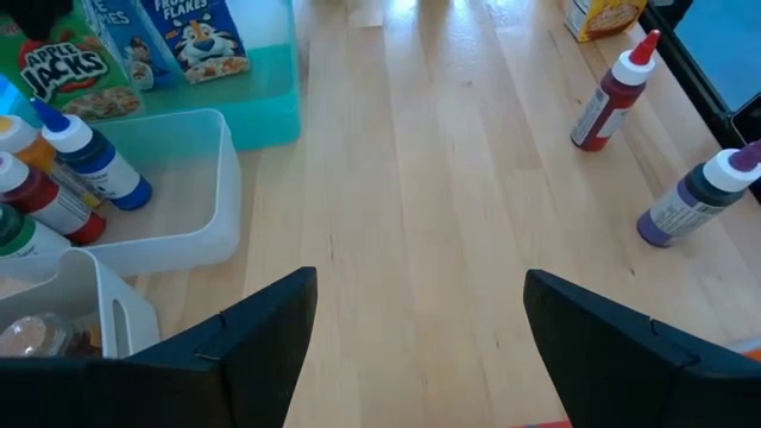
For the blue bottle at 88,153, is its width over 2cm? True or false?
true
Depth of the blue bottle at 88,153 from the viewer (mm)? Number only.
298
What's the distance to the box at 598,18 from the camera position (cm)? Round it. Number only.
45
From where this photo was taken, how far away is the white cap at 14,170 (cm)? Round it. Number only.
27
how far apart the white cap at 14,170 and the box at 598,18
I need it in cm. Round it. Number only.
58
